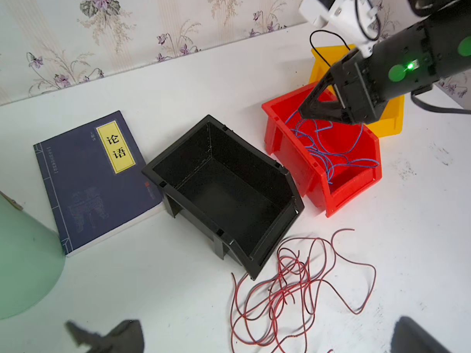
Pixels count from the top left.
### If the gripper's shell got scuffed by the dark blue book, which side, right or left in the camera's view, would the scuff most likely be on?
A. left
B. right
A

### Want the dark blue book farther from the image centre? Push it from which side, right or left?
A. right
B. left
A

